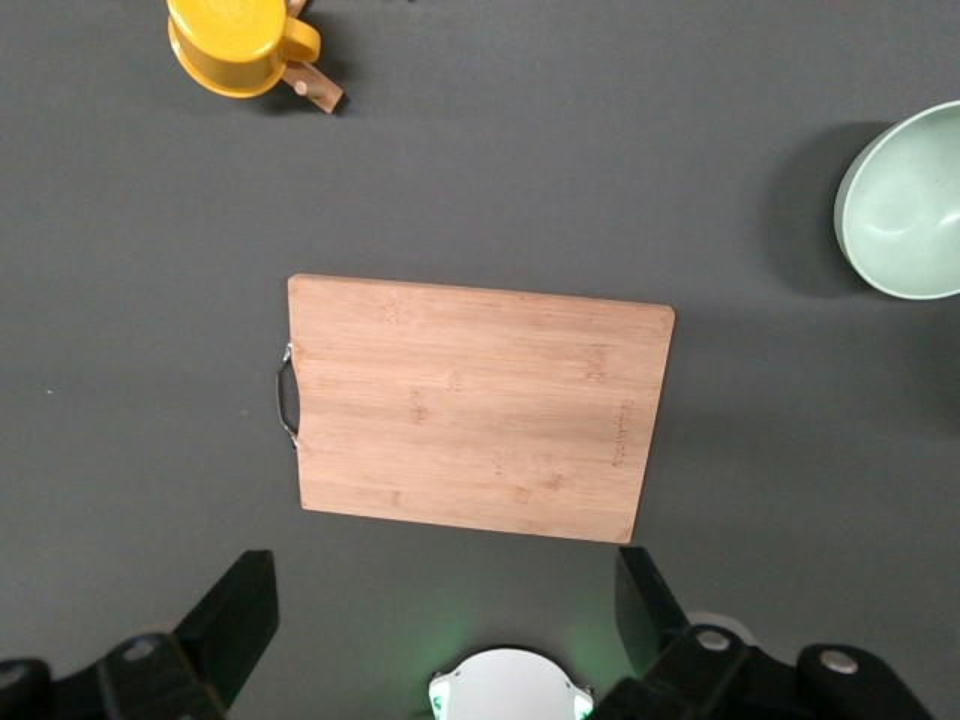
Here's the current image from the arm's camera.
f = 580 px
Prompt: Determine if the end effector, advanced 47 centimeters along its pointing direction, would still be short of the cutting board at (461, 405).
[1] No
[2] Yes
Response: 1

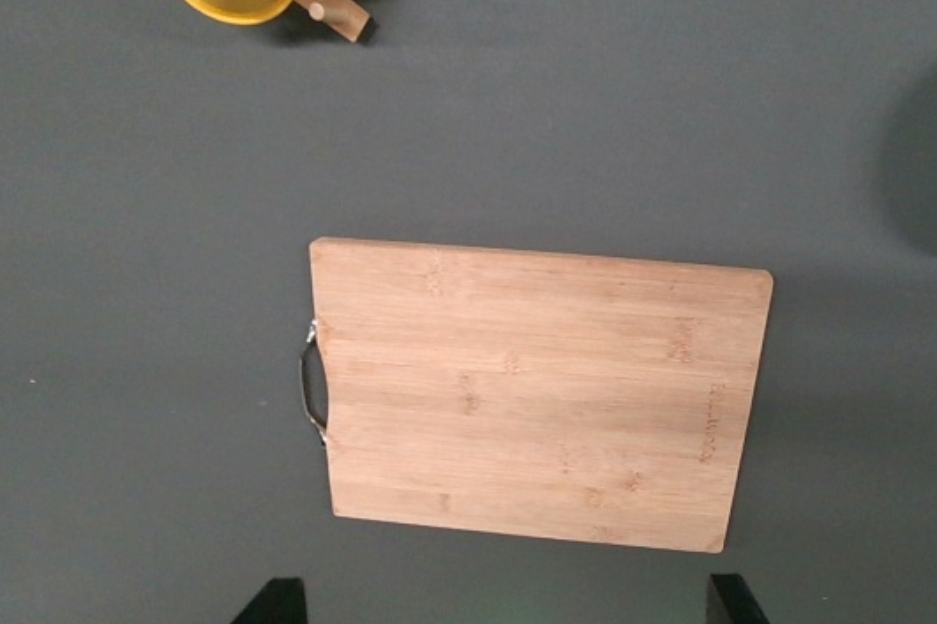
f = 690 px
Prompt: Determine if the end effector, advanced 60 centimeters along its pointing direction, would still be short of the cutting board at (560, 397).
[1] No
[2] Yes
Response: 1

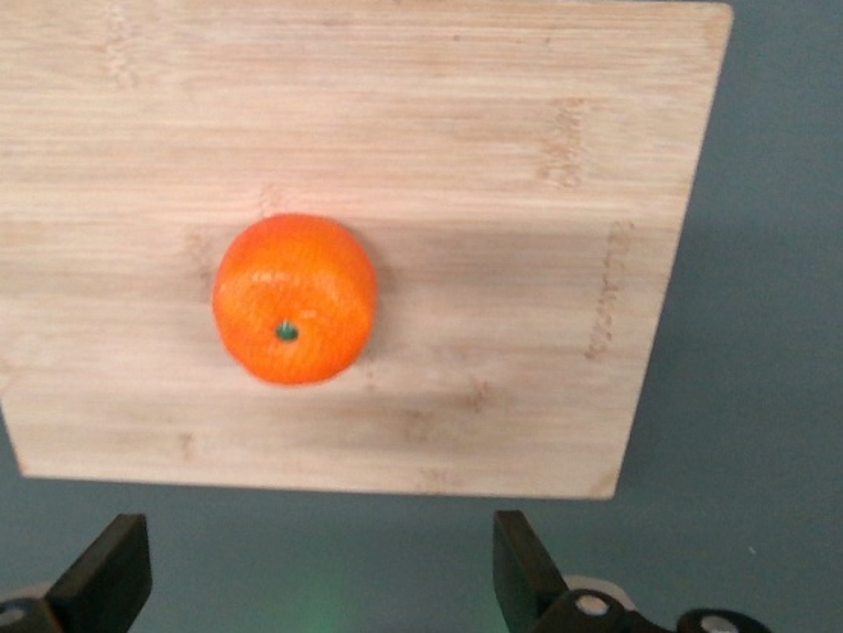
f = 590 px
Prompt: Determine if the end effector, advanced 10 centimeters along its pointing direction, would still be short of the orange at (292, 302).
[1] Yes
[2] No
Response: 2

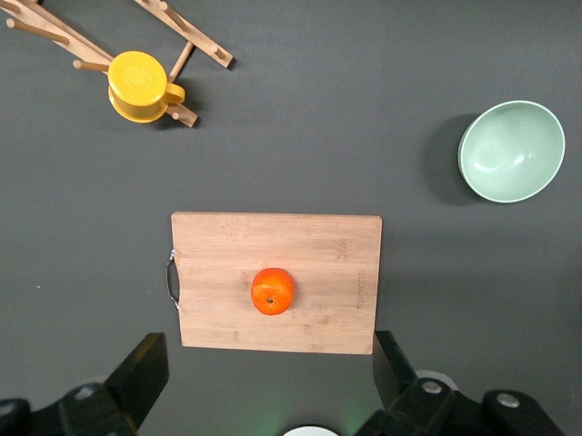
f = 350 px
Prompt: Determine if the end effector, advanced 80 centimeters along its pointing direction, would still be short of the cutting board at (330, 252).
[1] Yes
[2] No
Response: 2

